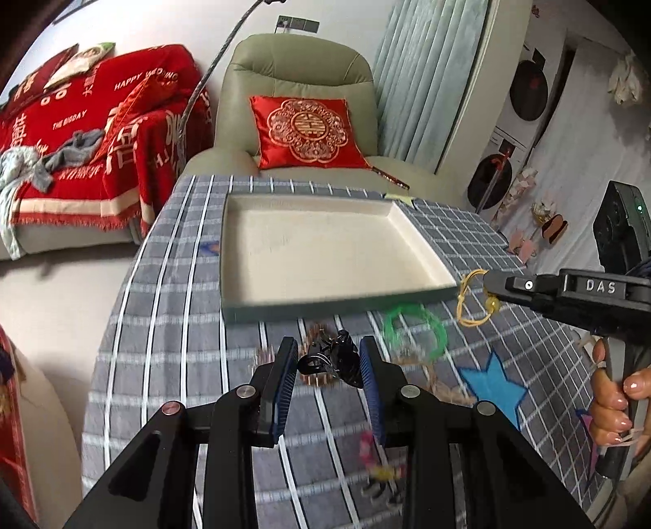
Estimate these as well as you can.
Does point (509, 257) or point (432, 344) sit farther from the camera? I think point (509, 257).
Tell me how far into the scene point (187, 376) sits, measured from the camera. Maybe 180 millimeters.
For the log: distance between point (187, 323) and point (216, 162)? approx 552 millimeters
Estimate the true distance between point (509, 257) and point (128, 377). Around 707 millimeters.
Let me know the depth of point (364, 375). It's about 100 millimeters away.
